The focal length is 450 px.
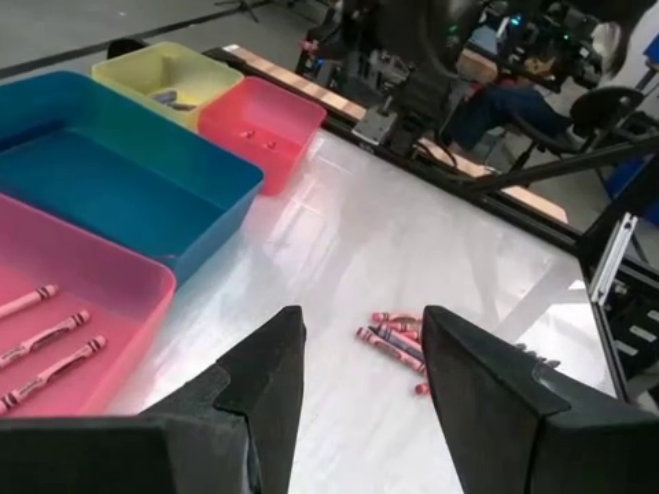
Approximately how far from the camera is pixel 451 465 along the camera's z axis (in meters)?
0.368

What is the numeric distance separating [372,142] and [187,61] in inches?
12.38

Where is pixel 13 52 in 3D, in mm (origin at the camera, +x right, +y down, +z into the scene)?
(-1523, -935, 2100)

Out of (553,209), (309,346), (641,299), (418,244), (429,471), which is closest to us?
(429,471)

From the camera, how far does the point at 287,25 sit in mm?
3898

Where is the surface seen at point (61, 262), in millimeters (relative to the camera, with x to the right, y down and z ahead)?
(-211, 12, 344)

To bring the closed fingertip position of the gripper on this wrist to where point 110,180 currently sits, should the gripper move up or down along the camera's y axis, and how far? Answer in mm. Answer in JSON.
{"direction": "up", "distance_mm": 92}

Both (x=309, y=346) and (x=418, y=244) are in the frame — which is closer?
(x=309, y=346)

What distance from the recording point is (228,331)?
1.268 ft

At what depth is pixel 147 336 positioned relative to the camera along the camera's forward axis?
0.307 m

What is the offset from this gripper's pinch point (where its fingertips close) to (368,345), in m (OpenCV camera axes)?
(0.030, 0.076, 0.326)

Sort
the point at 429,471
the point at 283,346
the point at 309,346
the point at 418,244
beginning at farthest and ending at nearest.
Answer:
the point at 418,244, the point at 309,346, the point at 429,471, the point at 283,346

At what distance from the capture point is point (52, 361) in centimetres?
30.6

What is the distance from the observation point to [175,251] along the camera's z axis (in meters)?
0.436

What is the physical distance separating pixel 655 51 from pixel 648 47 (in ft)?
0.254

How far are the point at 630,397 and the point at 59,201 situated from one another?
668mm

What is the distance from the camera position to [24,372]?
0.962ft

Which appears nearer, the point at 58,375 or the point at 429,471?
the point at 58,375

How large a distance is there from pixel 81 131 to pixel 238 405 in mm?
556

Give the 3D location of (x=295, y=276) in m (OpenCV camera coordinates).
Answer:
(-0.036, 0.031, 0.473)

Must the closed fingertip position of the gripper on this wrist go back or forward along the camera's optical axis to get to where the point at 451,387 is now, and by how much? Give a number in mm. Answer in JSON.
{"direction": "back", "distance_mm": 22}

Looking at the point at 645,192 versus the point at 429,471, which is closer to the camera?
the point at 429,471

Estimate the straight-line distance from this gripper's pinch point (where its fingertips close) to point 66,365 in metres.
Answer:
0.280

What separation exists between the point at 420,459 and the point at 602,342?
37.1 cm

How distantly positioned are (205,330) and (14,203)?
0.568ft

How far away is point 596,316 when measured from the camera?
635mm

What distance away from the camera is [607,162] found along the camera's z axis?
66.6 cm
